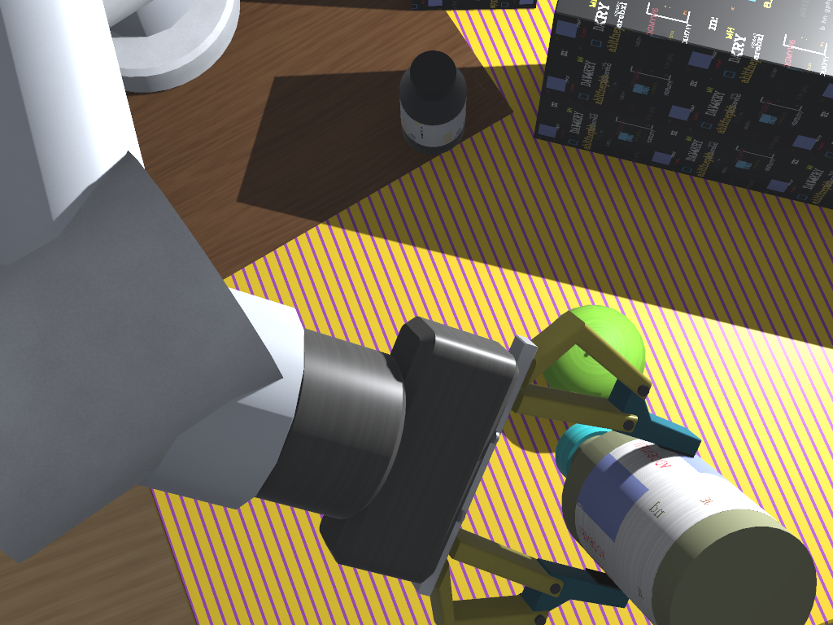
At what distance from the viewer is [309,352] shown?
0.566 meters

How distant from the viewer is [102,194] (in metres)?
0.526

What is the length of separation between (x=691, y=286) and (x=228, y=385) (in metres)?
0.602

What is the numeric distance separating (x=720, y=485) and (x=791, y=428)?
1.481 feet

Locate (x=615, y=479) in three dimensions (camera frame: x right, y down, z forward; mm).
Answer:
(80, 67, 639)

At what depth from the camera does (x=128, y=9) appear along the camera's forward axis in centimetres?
101.4

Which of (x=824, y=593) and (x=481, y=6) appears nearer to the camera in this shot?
(x=824, y=593)

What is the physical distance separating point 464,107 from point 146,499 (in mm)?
766

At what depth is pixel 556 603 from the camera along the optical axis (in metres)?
0.644

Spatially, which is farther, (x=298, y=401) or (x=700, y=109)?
(x=700, y=109)

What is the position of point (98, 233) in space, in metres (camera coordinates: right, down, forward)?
(-0.103, -0.026, 0.515)

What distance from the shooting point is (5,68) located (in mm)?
523

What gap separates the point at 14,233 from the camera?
51.9cm

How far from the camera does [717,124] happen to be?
1.003 m

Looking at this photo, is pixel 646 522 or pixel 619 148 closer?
pixel 646 522

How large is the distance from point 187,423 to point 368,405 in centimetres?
6.9

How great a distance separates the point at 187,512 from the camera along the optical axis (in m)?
1.038
